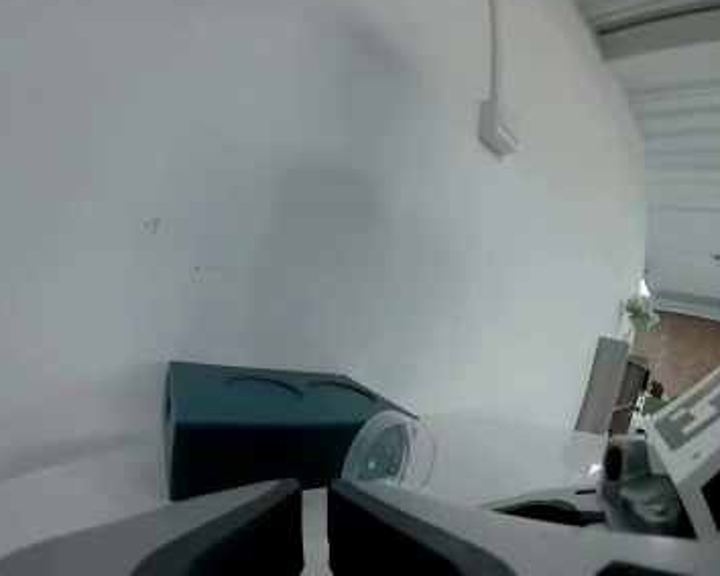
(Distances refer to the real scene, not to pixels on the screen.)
Next, the distance between pixel <41, 285> and pixel <556, 513>.
17.7 inches

Pixel <300, 100> — depth?
14.2 inches

How much depth separates pixel <90, 458> from pixel <363, 125>?
9.5 inches

I'd like the distance from the camera to pixel <41, 285>.
8.2 inches

Which is the far one, pixel <352, 106> or pixel <556, 513>?
pixel <352, 106>

